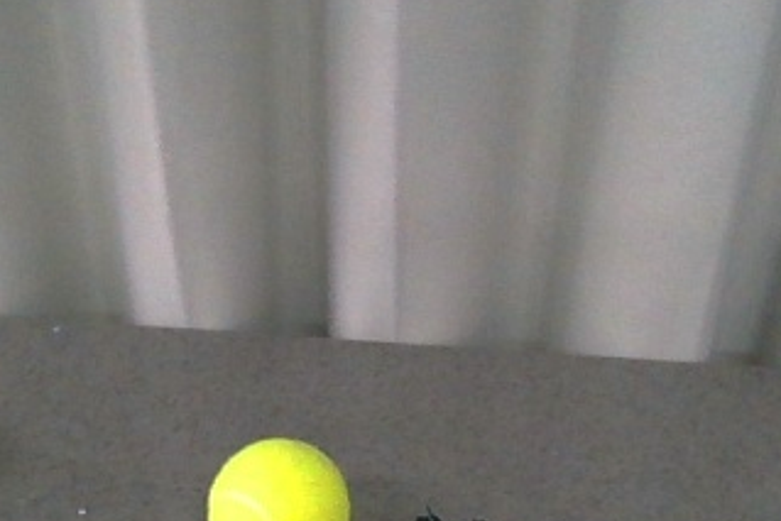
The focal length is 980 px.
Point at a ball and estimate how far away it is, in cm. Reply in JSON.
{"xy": [277, 500], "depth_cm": 45.3}
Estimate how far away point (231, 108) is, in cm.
61.0
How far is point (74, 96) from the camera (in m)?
0.623
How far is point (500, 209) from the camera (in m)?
0.634
